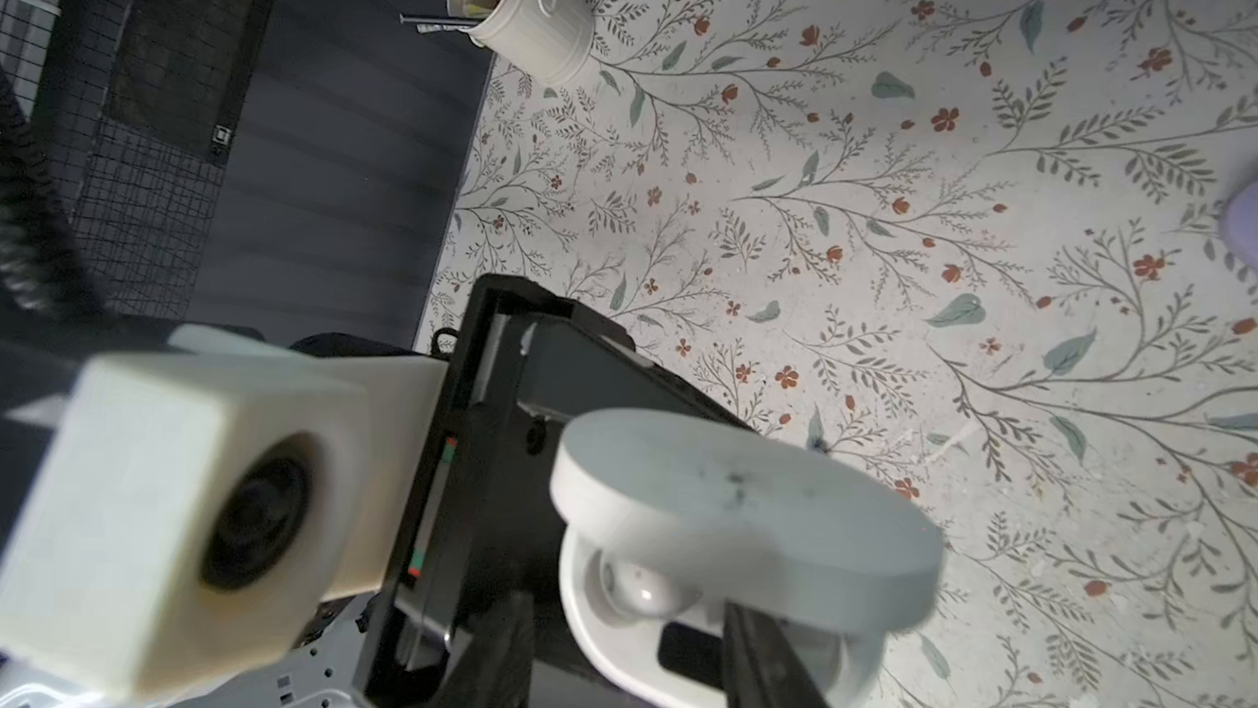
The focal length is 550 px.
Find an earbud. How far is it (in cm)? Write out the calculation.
Position in the image: (643, 592)
Endpoints: (602, 579), (688, 607)
Size in pixels = √((688 - 602)² + (607 - 579)²) = 90 px
Actual size ≈ 1.6 cm
Distance from the camera = focal length × actual size / size in pixels = 550 × 1.6 / 90 = 9.8 cm
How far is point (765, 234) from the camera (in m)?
0.447
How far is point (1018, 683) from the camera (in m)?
0.324
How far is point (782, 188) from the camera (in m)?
0.444
